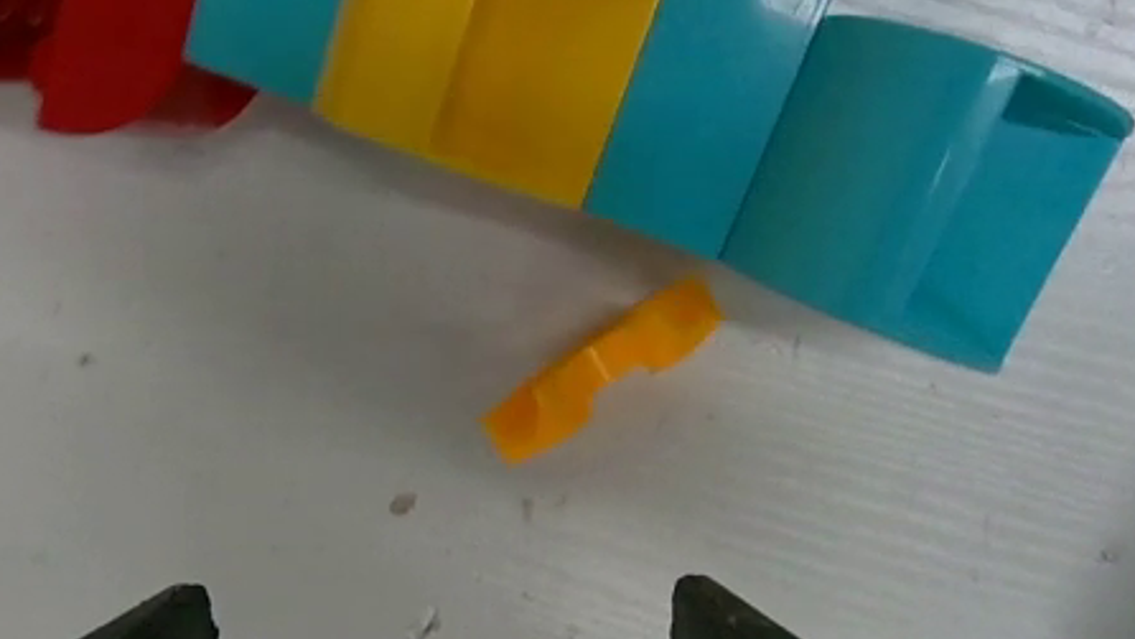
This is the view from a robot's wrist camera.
<question>Planning a pinch grasp on the cyan lego at (932, 171): how wide is it?</question>
<answer>3.8 centimeters</answer>
